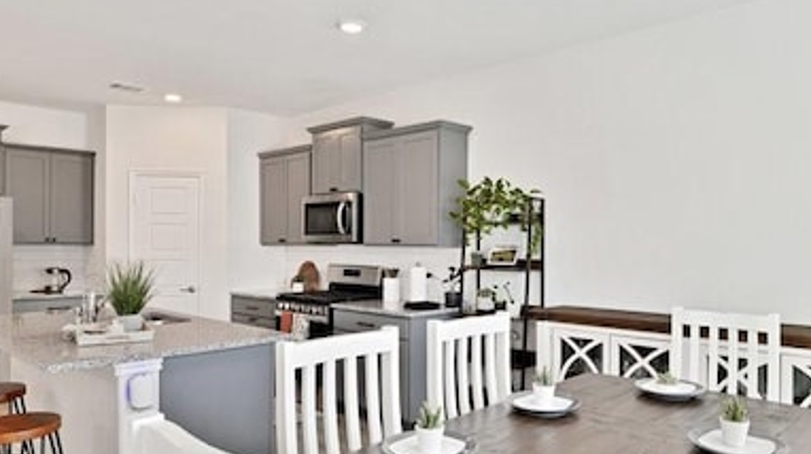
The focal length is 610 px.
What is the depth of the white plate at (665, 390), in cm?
223.4
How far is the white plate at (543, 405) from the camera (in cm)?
203.9
